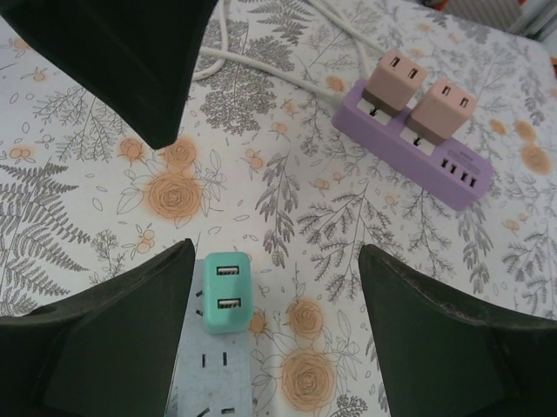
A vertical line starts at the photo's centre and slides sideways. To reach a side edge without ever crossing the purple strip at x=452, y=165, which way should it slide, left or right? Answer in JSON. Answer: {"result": "left"}
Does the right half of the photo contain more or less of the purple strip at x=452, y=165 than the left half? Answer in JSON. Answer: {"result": "more"}
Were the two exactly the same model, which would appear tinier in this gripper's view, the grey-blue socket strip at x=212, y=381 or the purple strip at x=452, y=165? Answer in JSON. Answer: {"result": "the purple strip"}
